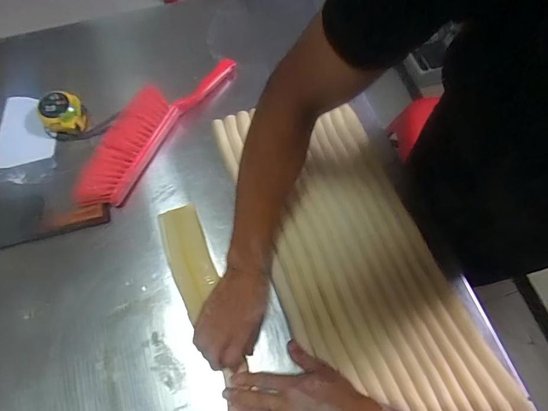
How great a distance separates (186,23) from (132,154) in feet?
1.384

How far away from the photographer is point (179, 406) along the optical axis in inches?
20.87

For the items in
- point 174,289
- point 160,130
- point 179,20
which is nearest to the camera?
point 174,289

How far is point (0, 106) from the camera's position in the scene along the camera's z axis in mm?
707

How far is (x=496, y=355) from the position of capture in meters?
0.580

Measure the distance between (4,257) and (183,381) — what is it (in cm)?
35.6

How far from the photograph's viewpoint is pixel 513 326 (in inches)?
56.87

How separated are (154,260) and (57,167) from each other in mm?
262

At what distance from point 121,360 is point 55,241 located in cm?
22.4

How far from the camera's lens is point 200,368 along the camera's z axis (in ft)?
1.752

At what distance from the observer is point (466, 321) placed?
0.612m

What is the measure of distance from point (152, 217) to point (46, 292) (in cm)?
19.6

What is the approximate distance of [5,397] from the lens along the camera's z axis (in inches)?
20.35

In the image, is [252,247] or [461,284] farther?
[461,284]

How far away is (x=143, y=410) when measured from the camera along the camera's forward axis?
527 millimetres

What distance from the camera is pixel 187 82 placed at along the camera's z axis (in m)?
0.954

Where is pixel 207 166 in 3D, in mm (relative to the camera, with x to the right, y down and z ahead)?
(-124, -73, 683)

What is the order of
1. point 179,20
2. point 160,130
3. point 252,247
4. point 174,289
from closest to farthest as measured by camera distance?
point 252,247, point 174,289, point 160,130, point 179,20

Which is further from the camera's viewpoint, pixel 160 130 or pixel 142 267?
pixel 160 130

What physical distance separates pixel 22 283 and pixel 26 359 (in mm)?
116

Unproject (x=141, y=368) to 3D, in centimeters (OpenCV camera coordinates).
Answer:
(-19.8, 24.2, 54.7)

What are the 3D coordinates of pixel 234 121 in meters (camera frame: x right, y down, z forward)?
(-0.073, -0.156, 0.685)
